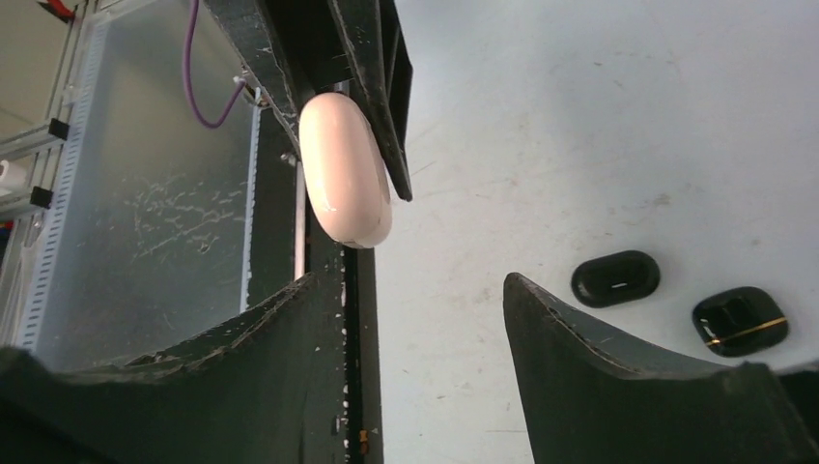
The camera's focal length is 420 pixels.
Input: How far is the fingertip position from the cream earbud?
1) 1.2 cm
2) 4.5 cm
3) 2.4 cm
4) 8.7 cm
Output: 2) 4.5 cm
